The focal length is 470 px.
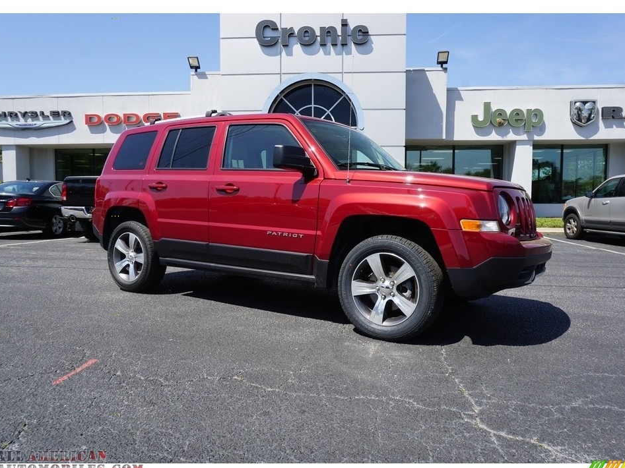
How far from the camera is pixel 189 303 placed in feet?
17.2

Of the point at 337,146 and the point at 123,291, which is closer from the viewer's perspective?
the point at 337,146

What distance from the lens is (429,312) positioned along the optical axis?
3722mm

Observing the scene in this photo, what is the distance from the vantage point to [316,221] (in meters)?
4.23

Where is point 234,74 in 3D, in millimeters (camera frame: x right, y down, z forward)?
(-3013, -6196, 18320)

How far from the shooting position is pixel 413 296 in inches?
155

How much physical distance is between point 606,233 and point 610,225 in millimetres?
3406

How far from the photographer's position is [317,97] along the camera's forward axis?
18.0 m

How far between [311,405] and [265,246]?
2.00m

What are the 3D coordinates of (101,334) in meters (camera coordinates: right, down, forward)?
(-1.83, 0.88, 4.11)

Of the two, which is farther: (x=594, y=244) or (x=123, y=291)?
(x=594, y=244)

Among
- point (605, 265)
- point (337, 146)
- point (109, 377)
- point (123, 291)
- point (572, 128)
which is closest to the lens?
point (109, 377)

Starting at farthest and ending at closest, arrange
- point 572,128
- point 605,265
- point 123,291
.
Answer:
point 572,128, point 605,265, point 123,291

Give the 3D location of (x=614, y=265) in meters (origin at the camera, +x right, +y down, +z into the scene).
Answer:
(5.60, 0.58, 8.66)

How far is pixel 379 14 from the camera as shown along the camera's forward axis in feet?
58.6

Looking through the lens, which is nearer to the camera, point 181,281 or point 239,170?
point 239,170

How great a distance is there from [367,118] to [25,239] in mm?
11915

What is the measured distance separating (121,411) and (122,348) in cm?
114

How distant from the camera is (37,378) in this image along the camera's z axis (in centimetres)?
317

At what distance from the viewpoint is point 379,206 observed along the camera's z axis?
12.9ft

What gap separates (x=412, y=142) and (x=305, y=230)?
17.2 m

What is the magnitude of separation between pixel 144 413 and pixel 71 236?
38.9ft

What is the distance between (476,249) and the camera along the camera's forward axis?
3.61 m
